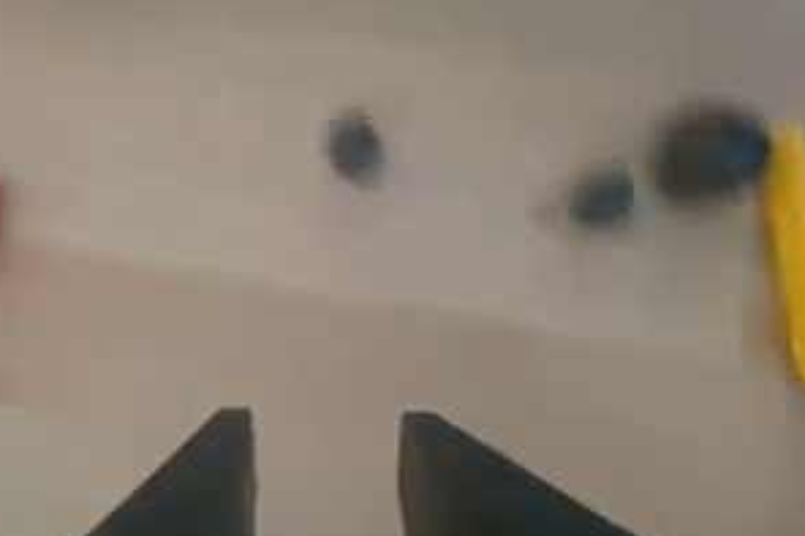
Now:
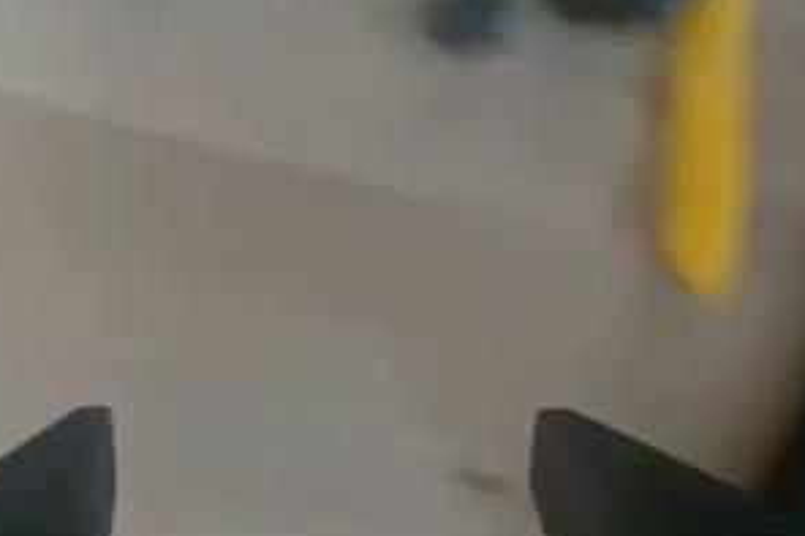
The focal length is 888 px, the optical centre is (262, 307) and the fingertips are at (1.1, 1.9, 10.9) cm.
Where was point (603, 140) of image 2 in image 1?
[725, 289]
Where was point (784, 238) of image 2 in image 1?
out of view
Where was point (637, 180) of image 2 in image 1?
[763, 320]
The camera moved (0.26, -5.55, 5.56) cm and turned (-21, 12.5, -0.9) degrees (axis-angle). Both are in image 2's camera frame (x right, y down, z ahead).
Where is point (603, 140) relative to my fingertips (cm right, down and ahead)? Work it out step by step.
In image 1: (725, 289)
Lens distortion: small
With the camera's turn undone = (725, 289) rotated by (21, -12.5, 0.9) degrees = (526, -33)
Disparity in y = -33 − 140 = -173 px
Pixels from centre = -33 − 307 = -340 px
Depth = (focal length × move down − pixels from centre × move ahead) / disparity = (888 × (-5.55) − (-340) × 5.56) / (-173) = (-4928.4 − (-1890.4)) / (-173) = -3038 / (-173) = 17.6 cm
Right of the camera = (x − centre x) × depth / focal length = (603 − 262) × 17.6 / 888 = 6.8 cm
Down from the camera = (y − centre y) × depth / focal length = (140 − 307) × 17.6 / 888 = -3.3 cm
Offset = (right, down, depth) − fingertips = (6.8, -3.3, 17.6) − (1.1, 1.9, 10.9) = (5.7, -5.2, 6.7) cm
Between the fingers? no
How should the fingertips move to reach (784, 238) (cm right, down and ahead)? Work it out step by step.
In image 1: out of view, so can't triangulate
Depth by eye ≈ 17.8 cm
Right of the camera = (x − centre x) × depth / focal length = (784 − 262) × 17.8 / 888 = 10.5 cm
Down from the camera = (y − centre y) × depth / focal length = (238 − 307) × 17.8 / 888 = -1.4 cm
Offset = (right, down, depth) − fingertips = (10.5, -1.4, 17.8) − (1.1, 1.9, 10.9) = (9.4, -3.3, 6.9) cm
Between the fingers? no
